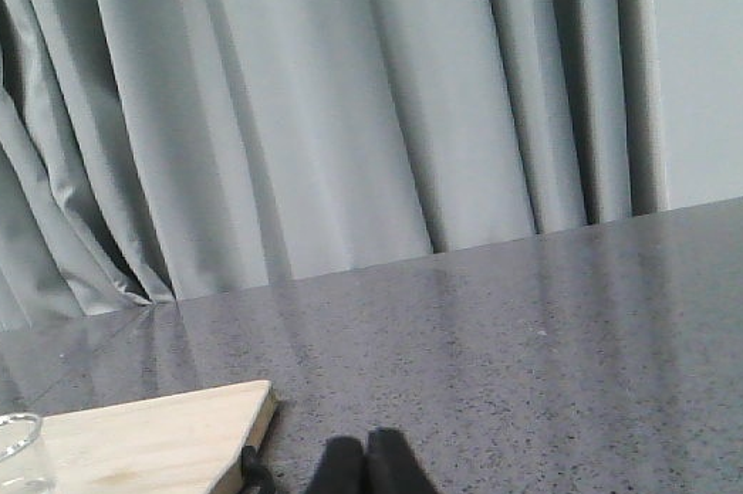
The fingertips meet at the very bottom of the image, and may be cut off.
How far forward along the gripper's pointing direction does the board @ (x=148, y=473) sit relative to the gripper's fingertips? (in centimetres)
Approximately 20.6 cm.
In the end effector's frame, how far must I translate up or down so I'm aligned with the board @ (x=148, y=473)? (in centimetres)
14.0 cm down.
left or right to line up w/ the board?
Left.
